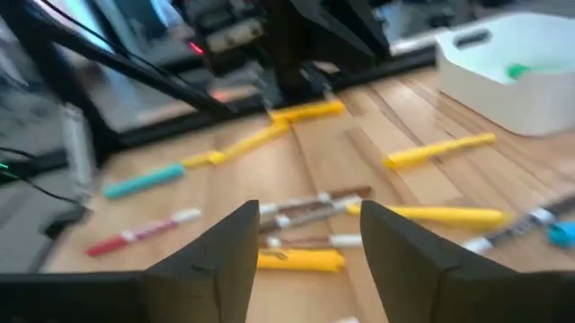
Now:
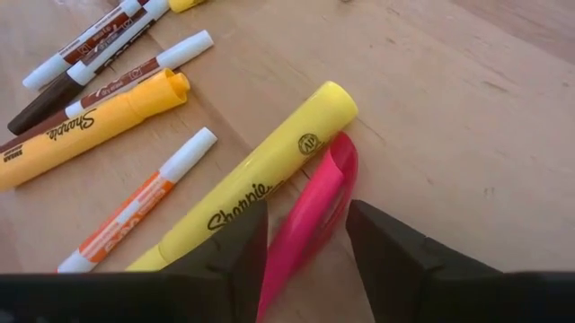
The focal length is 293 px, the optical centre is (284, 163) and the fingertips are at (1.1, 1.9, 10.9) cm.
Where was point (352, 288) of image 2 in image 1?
out of view
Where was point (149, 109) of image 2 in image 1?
[317, 266]
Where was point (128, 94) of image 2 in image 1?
[310, 253]
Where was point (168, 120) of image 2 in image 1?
[323, 277]
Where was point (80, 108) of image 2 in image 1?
[279, 244]
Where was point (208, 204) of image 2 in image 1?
out of view
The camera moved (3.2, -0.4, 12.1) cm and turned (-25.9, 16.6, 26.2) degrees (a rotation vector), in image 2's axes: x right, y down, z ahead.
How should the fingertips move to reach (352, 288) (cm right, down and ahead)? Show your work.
Match in image 1: out of view, so can't triangulate
Estimated depth ≈ 10.4 cm
Right of the camera = (x - centre x) · depth / focal length = (352 - 284) · 10.4 / 293 = 2.4 cm
Down from the camera = (y - centre y) · depth / focal length = (288 - 163) · 10.4 / 293 = 4.4 cm
From the fingertips = (right, down, depth) - fingertips = (2.4, 4.4, 10.4) - (1.1, 1.9, 10.9) = (1.3, 2.5, -0.5) cm
Between the fingers? no
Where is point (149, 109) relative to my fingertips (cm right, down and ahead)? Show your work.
Match in image 1: (317, 266)
Lens distortion: small
Corrected for the turn = (317, 266) rotated by (25.9, -16.6, -26.2) degrees = (244, 128)
Disparity in x = 244 - 149 = 95 px
Pixels from centre = 244 - 284 = -40 px
Depth = (focal length · move right - pixels from centre · move ahead) / disparity = (293 · 3.2 - (-40) · 12.1) / 95 = (937.6 - (-484)) / 95 = 1421.6 / 95 = 15.0 cm
Right of the camera = (x - centre x) · depth / focal length = (149 - 284) · 15.0 / 293 = -6.9 cm
Down from the camera = (y - centre y) · depth / focal length = (109 - 163) · 15.0 / 293 = -2.8 cm
From the fingertips = (right, down, depth) - fingertips = (-6.9, -2.8, 15.0) - (1.1, 1.9, 10.9) = (-8.0, -4.7, 4.1) cm
Between the fingers? no
